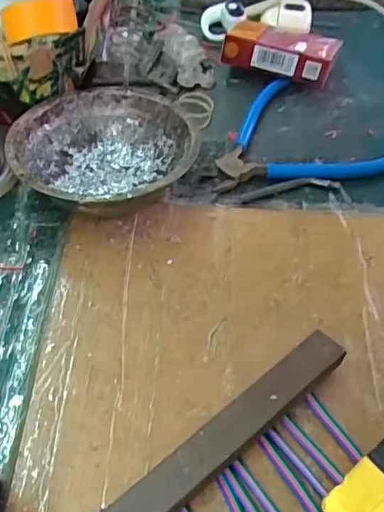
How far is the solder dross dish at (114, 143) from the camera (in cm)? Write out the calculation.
Edges: (4, 148), (200, 148)
True size ≈ 13.7 cm
Apparent size = 200 − 4 = 196 px
Focal length ≈ 530 px
Depth = focal length × true size / apparent size = 530 × 13.7 / 196 = 37.0 cm
